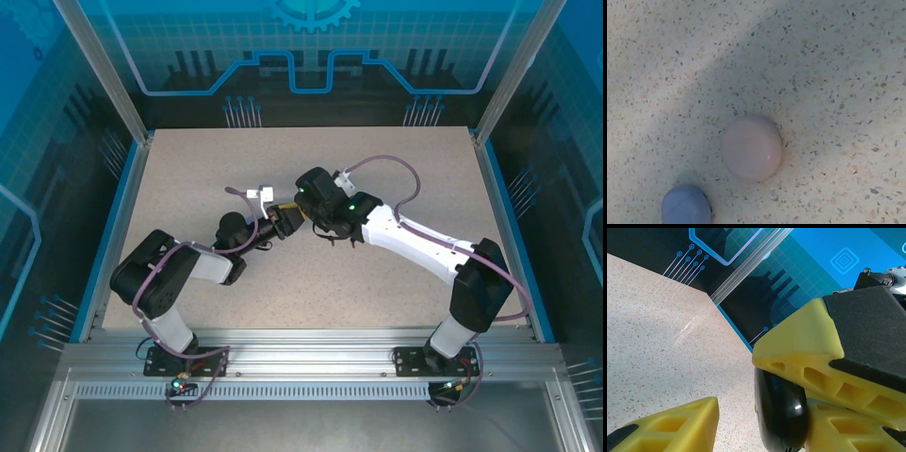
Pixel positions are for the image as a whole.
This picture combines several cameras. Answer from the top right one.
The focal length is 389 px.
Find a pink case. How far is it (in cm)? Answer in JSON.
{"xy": [751, 148], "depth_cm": 28.1}
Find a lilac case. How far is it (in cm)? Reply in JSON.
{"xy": [686, 207], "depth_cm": 32.2}
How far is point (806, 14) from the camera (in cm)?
27.3
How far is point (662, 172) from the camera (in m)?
0.368
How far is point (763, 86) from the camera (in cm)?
29.6
